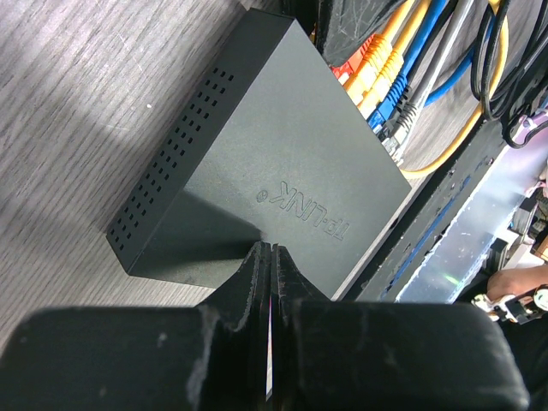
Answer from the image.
[INFO] pixel column 279, row 67 depth value: 10.9 centimetres
[INFO] farther one between pixel column 217, row 306 and pixel column 467, row 145: pixel column 467, row 145
[INFO] estimated depth of pixel column 48, row 160: 10.3 centimetres
[INFO] camera distance pixel column 502, row 264 minus pixel column 430, row 170: 53.7 centimetres
[INFO] camera depth of pixel column 370, row 30: 11.7 centimetres
[INFO] est. distance pixel column 502, row 264 to pixel column 370, row 30: 88.2 centimetres
